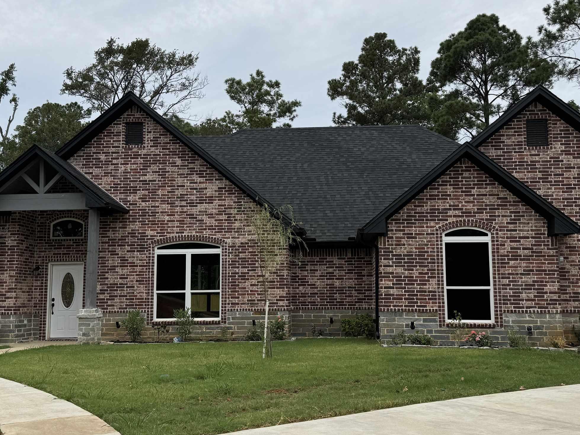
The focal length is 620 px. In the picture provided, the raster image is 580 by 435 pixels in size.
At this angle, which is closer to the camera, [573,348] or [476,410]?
[476,410]

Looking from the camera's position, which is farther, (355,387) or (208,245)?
(208,245)

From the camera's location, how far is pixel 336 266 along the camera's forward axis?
58.6 ft

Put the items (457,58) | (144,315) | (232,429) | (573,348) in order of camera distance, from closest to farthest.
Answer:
(232,429) → (573,348) → (144,315) → (457,58)

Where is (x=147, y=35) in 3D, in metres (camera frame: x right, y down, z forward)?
(-9.25, -11.79, 40.24)

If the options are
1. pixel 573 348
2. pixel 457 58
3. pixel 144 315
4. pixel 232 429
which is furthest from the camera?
pixel 457 58

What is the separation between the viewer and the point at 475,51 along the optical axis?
130 ft

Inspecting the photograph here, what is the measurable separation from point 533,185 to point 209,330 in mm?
9592

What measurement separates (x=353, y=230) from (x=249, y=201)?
3115 mm

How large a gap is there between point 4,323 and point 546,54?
1263 inches

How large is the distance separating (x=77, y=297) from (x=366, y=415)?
496 inches

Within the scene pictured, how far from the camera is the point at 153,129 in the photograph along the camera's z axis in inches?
702

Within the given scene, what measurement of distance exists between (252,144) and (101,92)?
21.9m

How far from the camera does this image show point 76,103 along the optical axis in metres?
45.5

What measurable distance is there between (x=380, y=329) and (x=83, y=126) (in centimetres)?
3497

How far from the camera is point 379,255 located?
14.9 meters

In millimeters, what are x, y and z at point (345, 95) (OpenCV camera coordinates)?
(4052, -8908, 44776)

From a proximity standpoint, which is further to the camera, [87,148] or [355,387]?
[87,148]

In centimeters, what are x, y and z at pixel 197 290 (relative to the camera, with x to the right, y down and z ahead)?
(-259, 204, 1722)

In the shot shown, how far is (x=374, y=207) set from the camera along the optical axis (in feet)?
62.2

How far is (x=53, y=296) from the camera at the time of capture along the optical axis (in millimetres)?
17838

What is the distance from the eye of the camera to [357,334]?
1709cm

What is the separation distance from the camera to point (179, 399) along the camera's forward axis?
26.4ft
